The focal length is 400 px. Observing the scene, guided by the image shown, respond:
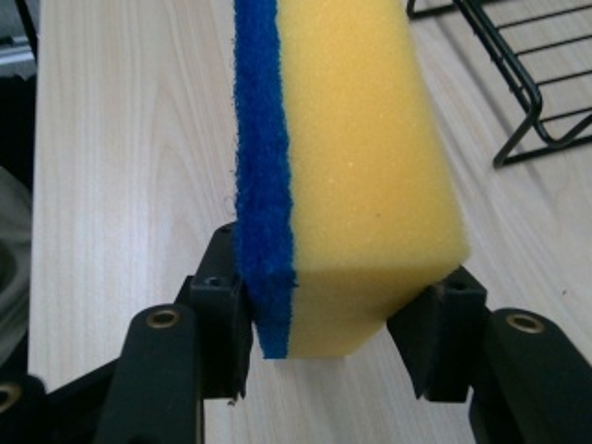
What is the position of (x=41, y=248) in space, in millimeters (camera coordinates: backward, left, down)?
(-179, 117, 12)

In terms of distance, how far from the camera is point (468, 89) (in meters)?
0.219

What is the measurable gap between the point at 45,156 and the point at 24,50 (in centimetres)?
120.2

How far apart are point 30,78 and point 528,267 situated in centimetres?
41.0

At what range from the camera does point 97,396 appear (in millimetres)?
64

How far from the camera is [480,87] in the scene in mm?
219

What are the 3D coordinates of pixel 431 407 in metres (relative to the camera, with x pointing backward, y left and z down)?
(-0.154, -0.051, 0.070)

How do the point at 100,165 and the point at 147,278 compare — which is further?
the point at 100,165

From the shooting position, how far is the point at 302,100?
0.219 feet

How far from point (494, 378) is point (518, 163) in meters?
0.161

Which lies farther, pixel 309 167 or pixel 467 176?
pixel 467 176

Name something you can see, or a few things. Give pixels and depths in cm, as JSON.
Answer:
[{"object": "sponge", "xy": [350, 156], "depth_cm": 6.4}]

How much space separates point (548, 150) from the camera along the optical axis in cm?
19.9

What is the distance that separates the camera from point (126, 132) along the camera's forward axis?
0.207m

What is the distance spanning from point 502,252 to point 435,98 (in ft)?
0.289

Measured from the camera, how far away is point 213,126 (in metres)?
0.208

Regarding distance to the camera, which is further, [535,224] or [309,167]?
[535,224]

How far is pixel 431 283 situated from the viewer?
7.2cm
